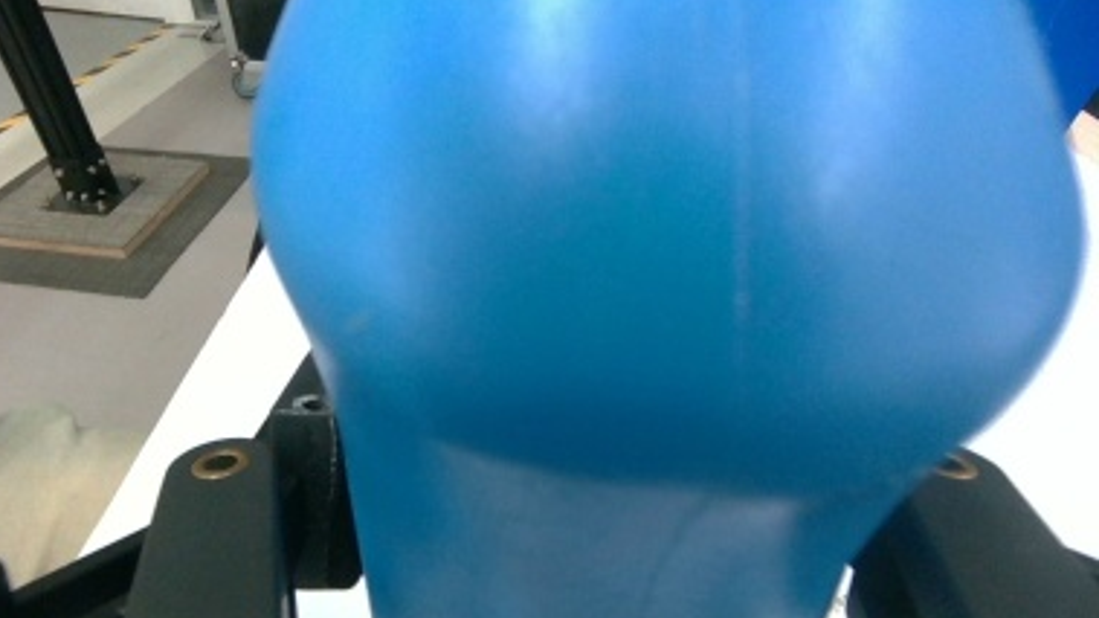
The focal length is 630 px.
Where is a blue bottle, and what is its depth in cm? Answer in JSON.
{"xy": [668, 230], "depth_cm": 4.1}
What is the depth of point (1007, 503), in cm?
6.8
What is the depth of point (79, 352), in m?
1.135
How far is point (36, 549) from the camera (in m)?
0.319
